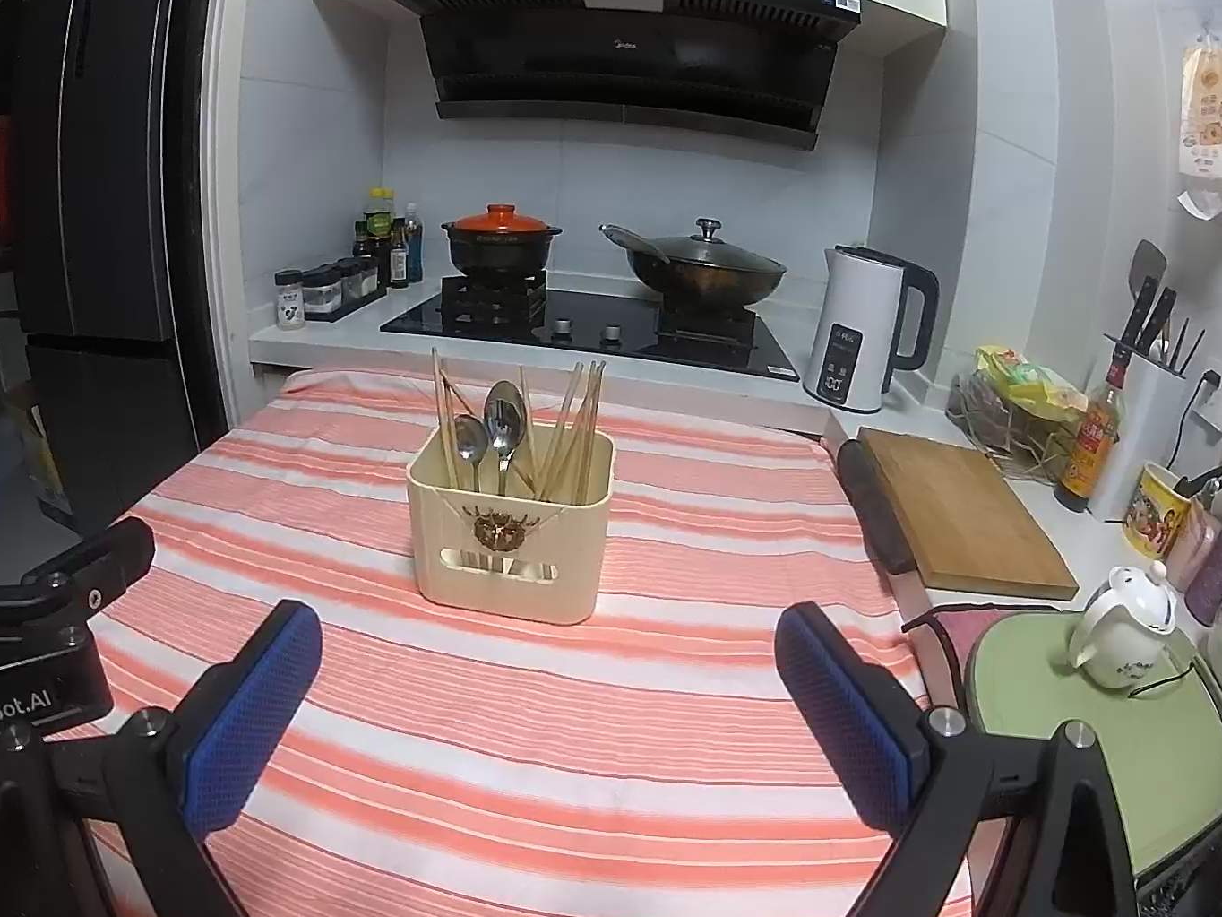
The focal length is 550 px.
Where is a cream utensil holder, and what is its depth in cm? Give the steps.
Pixel: (512, 554)
Edges: (412, 528), (607, 527)
Size in pixels = √((607 - 412)² + (528 - 527)²) = 195 px
Physical size ≈ 15.3 cm
Depth = focal length × physical size / size in pixels = 550 × 15.3 / 195 = 43.2 cm
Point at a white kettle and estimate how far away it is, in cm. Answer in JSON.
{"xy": [856, 356], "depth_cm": 71.7}
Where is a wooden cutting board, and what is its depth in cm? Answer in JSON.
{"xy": [970, 533], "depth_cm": 43.6}
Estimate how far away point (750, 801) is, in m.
0.294
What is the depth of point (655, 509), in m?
0.602
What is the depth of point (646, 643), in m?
0.430
